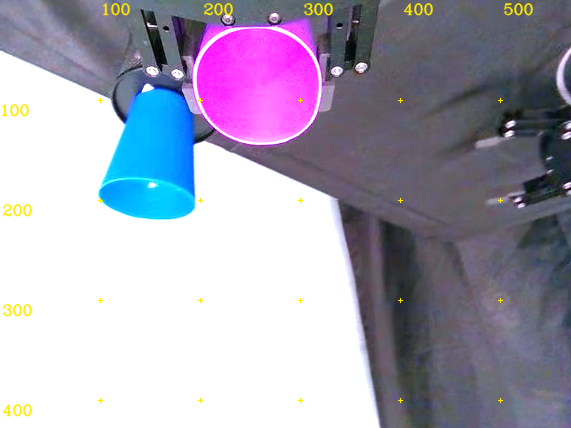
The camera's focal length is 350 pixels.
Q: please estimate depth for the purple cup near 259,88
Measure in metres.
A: 0.169
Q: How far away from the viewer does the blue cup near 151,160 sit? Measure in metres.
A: 0.220
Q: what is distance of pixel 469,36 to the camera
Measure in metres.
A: 0.327
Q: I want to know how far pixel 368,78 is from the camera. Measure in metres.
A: 0.372
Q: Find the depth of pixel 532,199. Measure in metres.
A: 0.354
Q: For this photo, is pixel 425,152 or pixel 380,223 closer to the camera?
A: pixel 425,152
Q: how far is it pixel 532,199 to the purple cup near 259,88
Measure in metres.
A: 0.324
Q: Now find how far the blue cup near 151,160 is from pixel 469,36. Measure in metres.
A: 0.309
